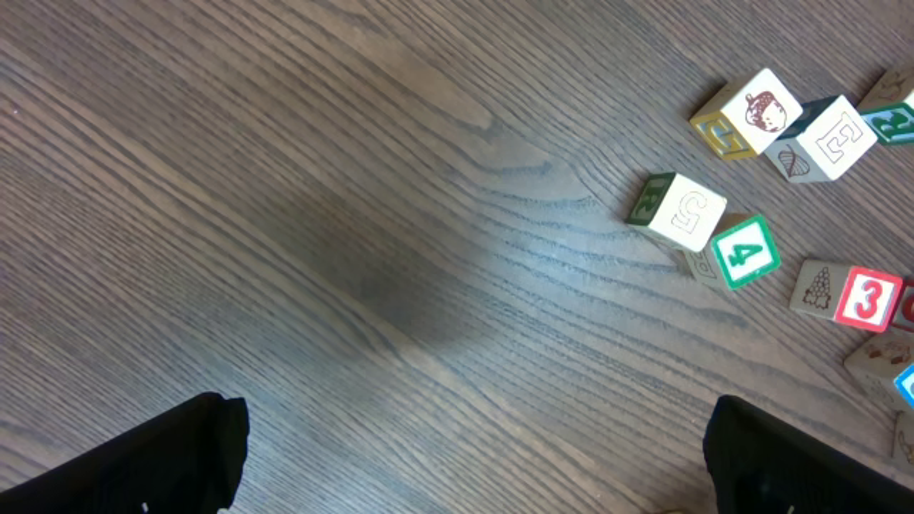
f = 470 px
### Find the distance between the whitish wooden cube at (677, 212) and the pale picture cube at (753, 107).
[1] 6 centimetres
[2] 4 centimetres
1

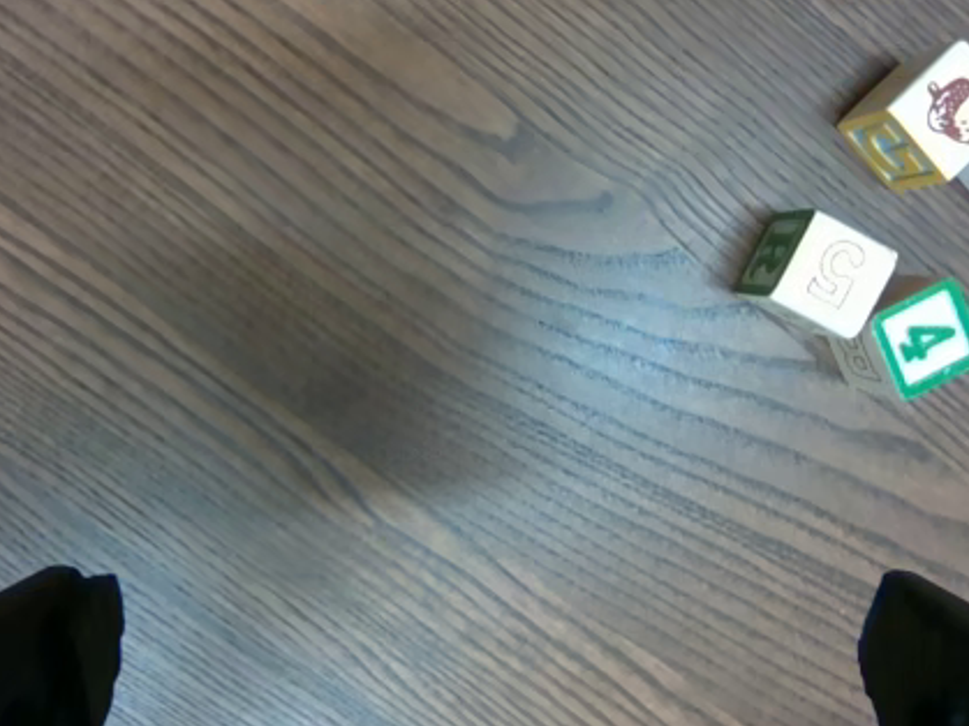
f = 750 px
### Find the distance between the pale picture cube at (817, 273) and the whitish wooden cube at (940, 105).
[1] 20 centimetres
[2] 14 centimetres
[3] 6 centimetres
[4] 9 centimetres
3

